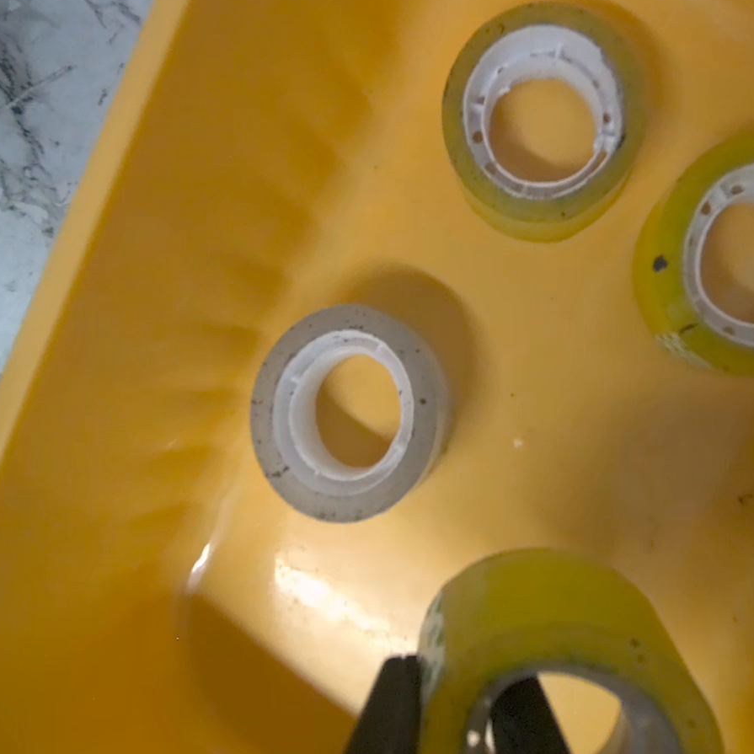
[request] Exceeds 0.021 m in width: the roll seen at 546,39? Return a boolean.
[reply] true
[request] Work out how far the roll seen at 546,39 is from the camera's viewpoint. Measure in m. Tell me briefly.
[reply] Roughly 0.126 m from the viewpoint.
